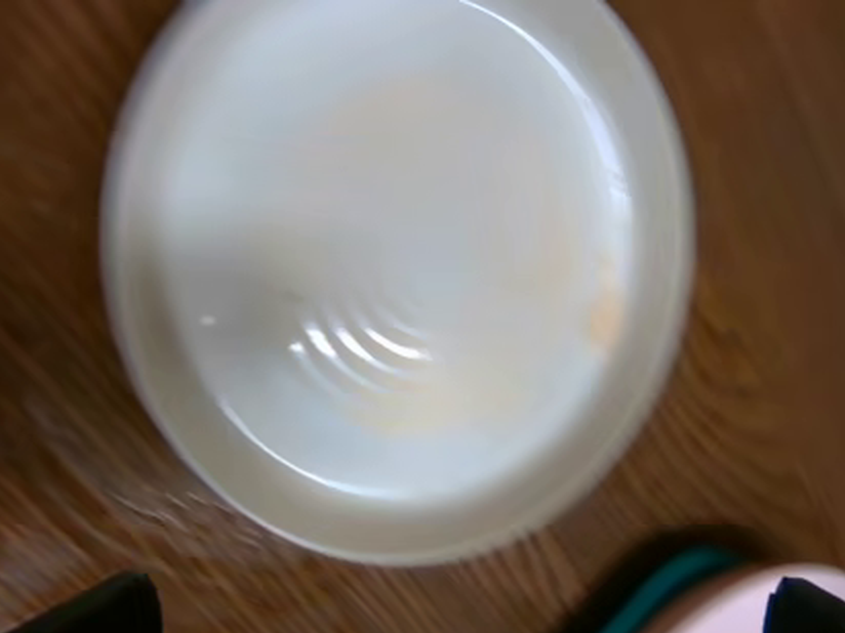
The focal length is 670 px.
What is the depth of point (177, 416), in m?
0.183
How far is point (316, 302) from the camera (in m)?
0.203
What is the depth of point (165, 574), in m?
0.196
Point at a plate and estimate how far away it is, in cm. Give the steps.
Pixel: (398, 191)
Edge pixels: (105, 281), (688, 281)
Span in pixels = 688 - 105 = 583 px
Physical span: about 19.0 cm
Distance from the camera = focal length * physical span / span in pixels = 670 * 19.0 / 583 = 21.8 cm
